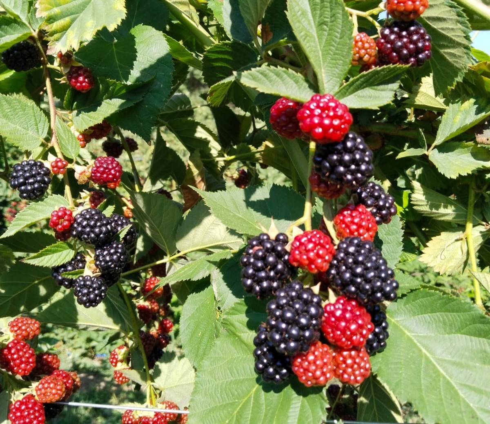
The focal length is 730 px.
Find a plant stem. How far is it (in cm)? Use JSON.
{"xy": [471, 243], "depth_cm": 40.1}
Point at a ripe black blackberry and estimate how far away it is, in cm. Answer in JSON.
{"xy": [294, 319], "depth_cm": 28.1}
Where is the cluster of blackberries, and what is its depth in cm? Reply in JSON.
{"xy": [102, 257], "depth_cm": 37.8}
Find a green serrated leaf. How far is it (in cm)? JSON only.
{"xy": [255, 206], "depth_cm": 35.0}
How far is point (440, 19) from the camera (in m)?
0.344
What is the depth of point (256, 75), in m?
0.282
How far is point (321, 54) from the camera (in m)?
0.291
